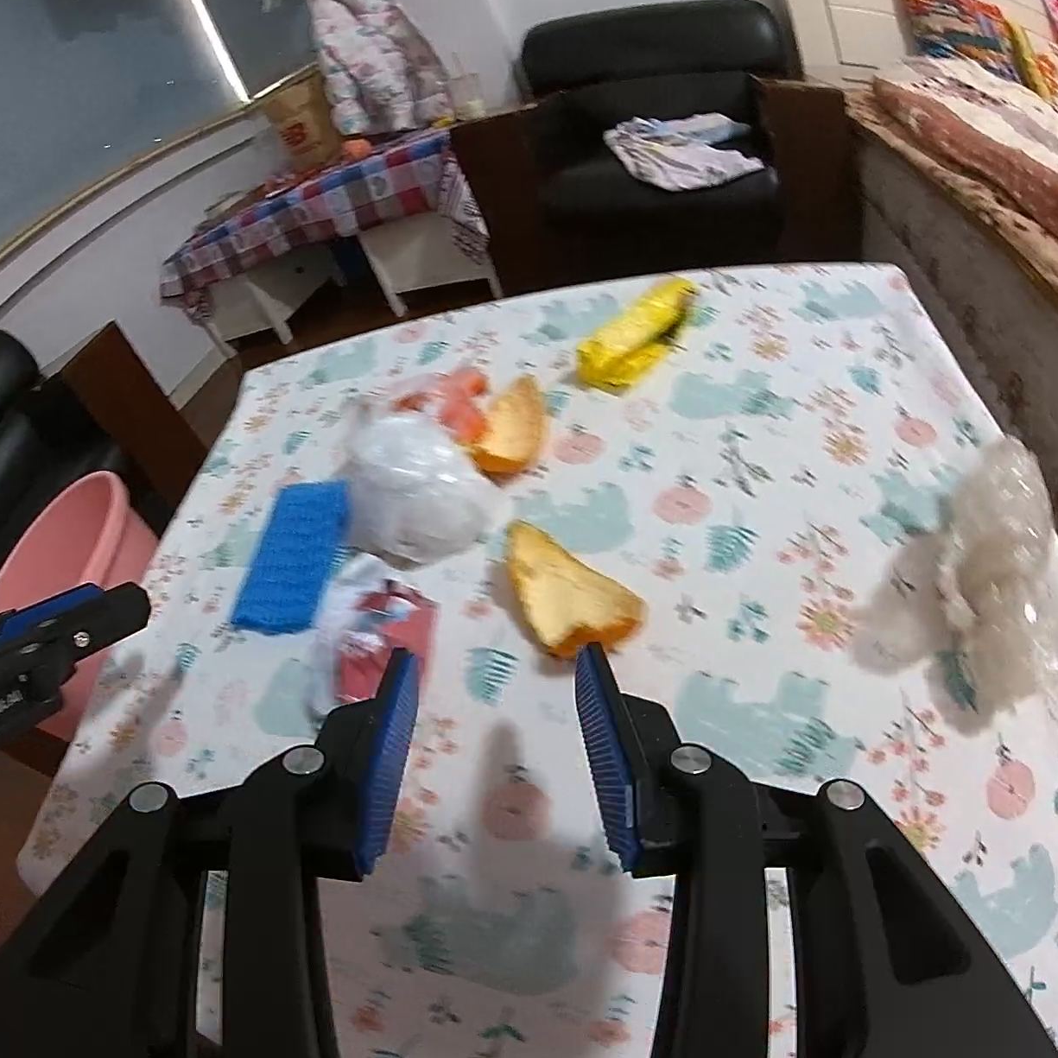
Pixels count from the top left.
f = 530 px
(1) Tell me the actual length of the orange peel-like wedge at (572,607). Answer in a sentence.
Solution: It's about 2.0 in long.
(2) Jaw opening for the plastic bag at (418,497)? Tell me briefly.
Solution: About 2.5 in, judging by the image.
(3) Depth estimate for the orange peel-like wedge at (572,607), please. Answer in a sentence.
Solution: I'd estimate 7.2 in.
(4) Identify whichever of the plastic bag at (418,497) and the pink bin at (87,536) lies farther from the camera. Answer in a sentence.
Solution: The pink bin is further.
(5) How far apart, point to point, are the pink bin at (87,536) and the orange peel-like wedge at (572,607)? Tell me briefly.
Solution: Best guess: 18.4 in.
